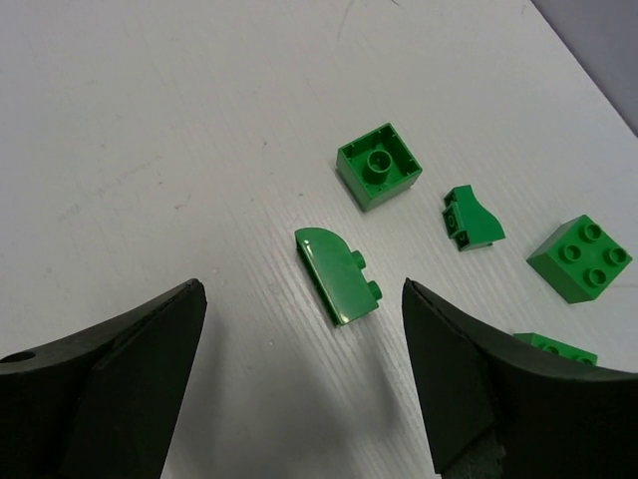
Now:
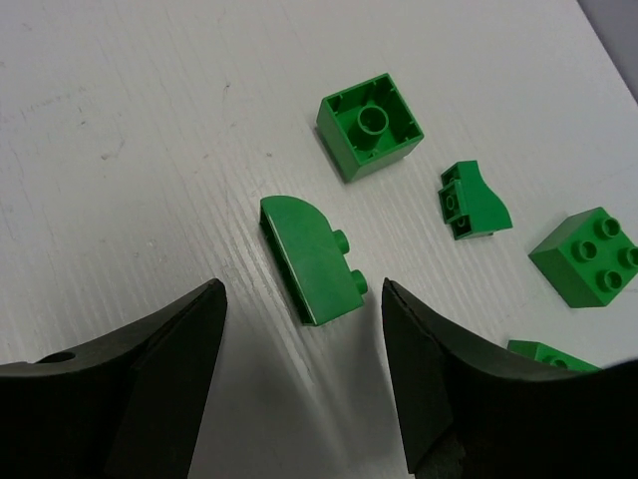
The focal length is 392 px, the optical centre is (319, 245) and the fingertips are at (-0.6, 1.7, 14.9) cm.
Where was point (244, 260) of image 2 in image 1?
[286, 278]
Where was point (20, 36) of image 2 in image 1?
[115, 124]
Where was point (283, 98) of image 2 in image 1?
[309, 148]
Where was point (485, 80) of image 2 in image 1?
[478, 115]
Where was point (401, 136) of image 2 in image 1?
[404, 171]
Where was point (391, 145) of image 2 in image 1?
[398, 178]
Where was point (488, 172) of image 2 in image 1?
[486, 192]
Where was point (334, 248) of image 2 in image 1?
[353, 265]
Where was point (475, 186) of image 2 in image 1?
[470, 206]
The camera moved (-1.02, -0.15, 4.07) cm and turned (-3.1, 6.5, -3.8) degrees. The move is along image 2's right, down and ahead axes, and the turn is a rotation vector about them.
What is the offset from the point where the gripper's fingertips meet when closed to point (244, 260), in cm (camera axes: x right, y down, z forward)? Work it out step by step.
Same point in image 1: (286, 278)
Lens distortion: small
Without the rotation = (286, 278) rotated by (3.1, -6.5, 3.8) degrees = (239, 253)
Disparity in y = 253 - 260 = -7 px, too small to triangulate
Depth ~ 16.0 cm
Right of the camera = (x - centre x) * depth / focal length = (244 - 319) * 16.0 / 392 = -3.1 cm
Down from the camera = (y - centre y) * depth / focal length = (260 - 245) * 16.0 / 392 = 0.6 cm
Offset = (right, down, depth) - fingertips = (-3.1, 0.6, 16.0) - (-0.6, 1.7, 14.9) = (-2.5, -1.1, 1.1) cm
Between the fingers? maybe
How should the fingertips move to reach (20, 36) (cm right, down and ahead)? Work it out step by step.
Same point in image 1: (115, 124)
Lens distortion: small
Without the rotation = (115, 124) rotated by (3.1, -6.5, 3.8) degrees = (60, 75)
Disparity in x = 60 - 20 = 40 px
Pixels from centre = 60 - 319 = -259 px
Depth = (focal length * move right - pixels from centre * move ahead) / disparity = (392 * (-1.02) - (-259) * 4.07) / 40 = (-399.84 - (-1054.13)) / 40 = 654.29 / 40 = 16.4 cm
Right of the camera ~ -12.7 cm
Down from the camera ~ -8.8 cm
Offset = (right, down, depth) - fingertips = (-12.7, -8.8, 16.4) - (-0.6, 1.7, 14.9) = (-12.1, -10.5, 1.5) cm
Between the fingers? no
